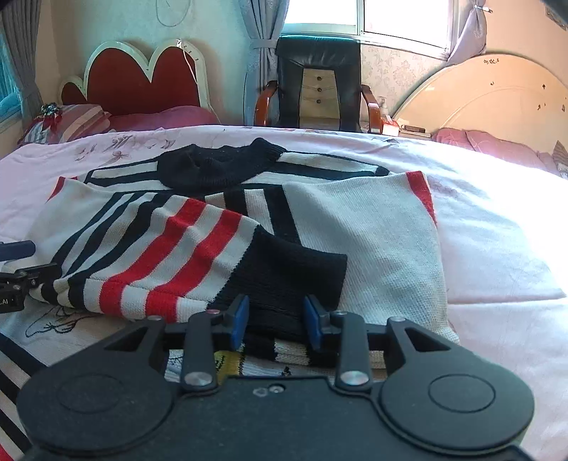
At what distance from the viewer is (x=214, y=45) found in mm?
1206

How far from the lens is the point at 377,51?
1104mm

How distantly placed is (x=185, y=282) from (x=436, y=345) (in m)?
0.15

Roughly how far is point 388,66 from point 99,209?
1.53 metres

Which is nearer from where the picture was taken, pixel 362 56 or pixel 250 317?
pixel 250 317

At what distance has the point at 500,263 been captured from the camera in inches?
7.05

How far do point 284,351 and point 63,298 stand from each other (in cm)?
17.3

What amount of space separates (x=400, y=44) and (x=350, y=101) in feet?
1.62

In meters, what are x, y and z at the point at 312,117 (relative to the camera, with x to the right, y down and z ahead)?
(0.185, -0.656, 1.283)

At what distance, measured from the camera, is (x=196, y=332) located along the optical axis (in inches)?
3.18

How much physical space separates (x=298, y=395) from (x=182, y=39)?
1772 millimetres

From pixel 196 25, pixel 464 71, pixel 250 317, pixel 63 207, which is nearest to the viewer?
pixel 250 317

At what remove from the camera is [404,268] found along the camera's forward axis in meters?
0.17

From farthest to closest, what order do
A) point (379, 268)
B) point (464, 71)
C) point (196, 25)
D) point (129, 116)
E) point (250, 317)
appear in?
point (129, 116) > point (196, 25) > point (464, 71) > point (379, 268) > point (250, 317)

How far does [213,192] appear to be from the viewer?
257 mm

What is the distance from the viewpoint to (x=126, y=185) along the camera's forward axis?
28.0 cm

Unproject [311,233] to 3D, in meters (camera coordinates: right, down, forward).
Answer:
(0.026, -0.006, 0.202)

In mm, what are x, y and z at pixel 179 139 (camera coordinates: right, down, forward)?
(-148, -152, 358)

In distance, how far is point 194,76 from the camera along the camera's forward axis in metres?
1.30

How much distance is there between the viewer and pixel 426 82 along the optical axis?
1.12 metres

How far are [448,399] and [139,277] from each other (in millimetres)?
185

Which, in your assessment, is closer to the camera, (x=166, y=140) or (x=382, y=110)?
(x=166, y=140)

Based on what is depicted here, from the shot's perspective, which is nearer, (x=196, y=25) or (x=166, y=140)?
(x=166, y=140)
